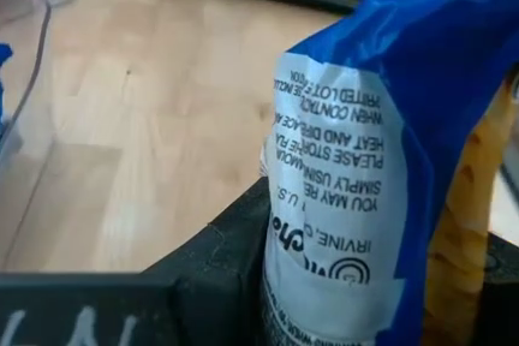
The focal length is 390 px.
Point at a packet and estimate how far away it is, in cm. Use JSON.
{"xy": [388, 82], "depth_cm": 6.1}
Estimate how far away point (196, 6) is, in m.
0.467
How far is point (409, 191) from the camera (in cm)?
6.4
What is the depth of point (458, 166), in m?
0.067
